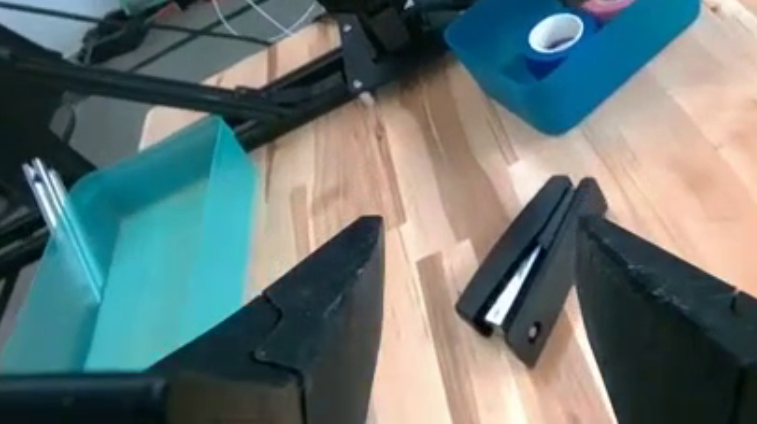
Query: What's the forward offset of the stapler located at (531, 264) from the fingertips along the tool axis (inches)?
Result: 9.1
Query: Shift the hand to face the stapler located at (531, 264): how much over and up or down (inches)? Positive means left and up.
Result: (-2.1, -6.0)
